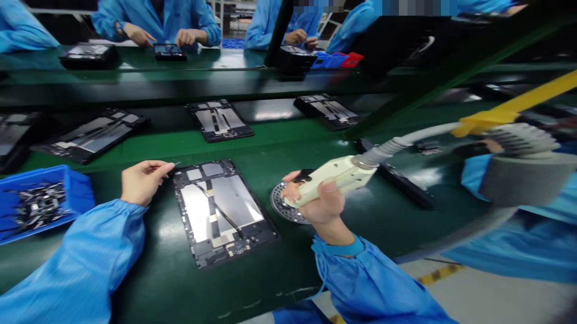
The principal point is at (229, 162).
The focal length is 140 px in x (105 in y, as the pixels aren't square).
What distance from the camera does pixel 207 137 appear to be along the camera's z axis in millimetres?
418

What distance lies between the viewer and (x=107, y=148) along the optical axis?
1.226 ft

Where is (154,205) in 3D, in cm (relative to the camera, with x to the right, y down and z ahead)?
(-15.2, 11.7, 28.9)

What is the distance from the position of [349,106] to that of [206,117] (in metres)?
1.169

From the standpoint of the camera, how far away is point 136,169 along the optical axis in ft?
0.844

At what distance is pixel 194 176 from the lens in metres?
0.326

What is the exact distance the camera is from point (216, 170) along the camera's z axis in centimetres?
33.8

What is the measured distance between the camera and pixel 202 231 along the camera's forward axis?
0.847ft

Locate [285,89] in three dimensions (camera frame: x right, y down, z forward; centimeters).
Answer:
(32.2, -55.9, 81.7)

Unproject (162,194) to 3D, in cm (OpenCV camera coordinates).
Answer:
(-14.2, 9.1, 30.0)

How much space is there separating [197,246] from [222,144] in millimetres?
312

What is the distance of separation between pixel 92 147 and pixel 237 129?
39.6 centimetres

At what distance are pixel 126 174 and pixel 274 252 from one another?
0.311m

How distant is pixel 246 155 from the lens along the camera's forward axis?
0.392 meters

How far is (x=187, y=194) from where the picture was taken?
0.300 metres

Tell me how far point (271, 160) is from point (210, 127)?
0.226m

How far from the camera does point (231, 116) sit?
48.7 cm
